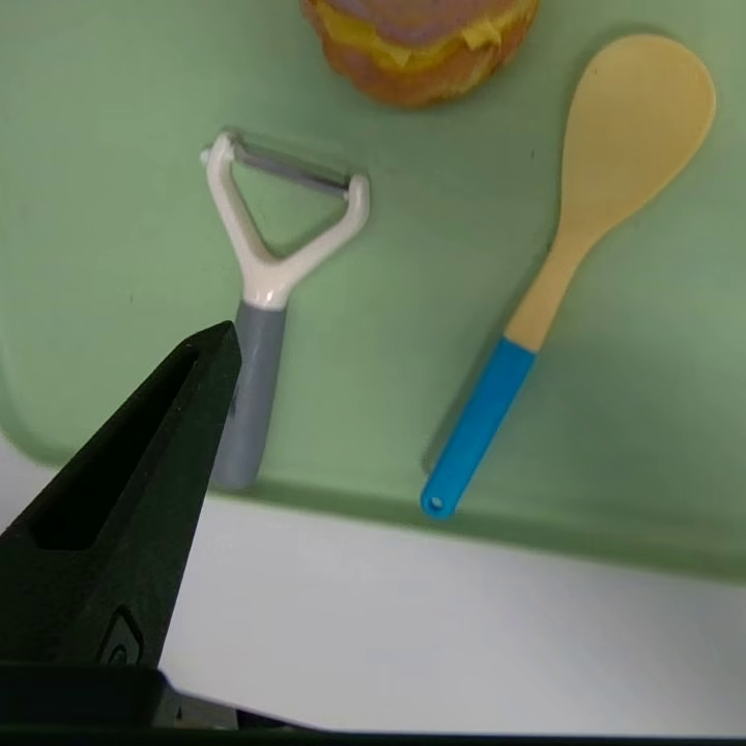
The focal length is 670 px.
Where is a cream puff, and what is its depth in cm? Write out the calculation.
Pixel: (421, 52)
Edges: (324, 54), (516, 54)
Apparent size = 516 - 324 = 192 px
Real size ~ 5.8 cm
Distance = focal length * real size / apparent size = 670 * 5.8 / 192 = 20.2 cm
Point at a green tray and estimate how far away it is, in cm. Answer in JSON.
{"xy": [79, 311], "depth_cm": 30.8}
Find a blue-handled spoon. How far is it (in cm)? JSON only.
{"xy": [585, 206], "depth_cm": 22.2}
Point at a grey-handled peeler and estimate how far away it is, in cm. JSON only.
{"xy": [264, 280], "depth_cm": 25.7}
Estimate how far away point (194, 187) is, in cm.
26.9
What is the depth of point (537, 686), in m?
0.300
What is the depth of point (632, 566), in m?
0.260
